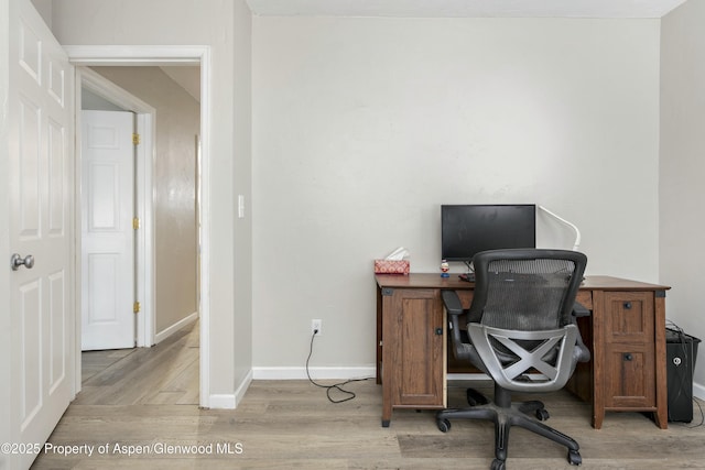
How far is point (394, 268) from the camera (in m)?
2.553
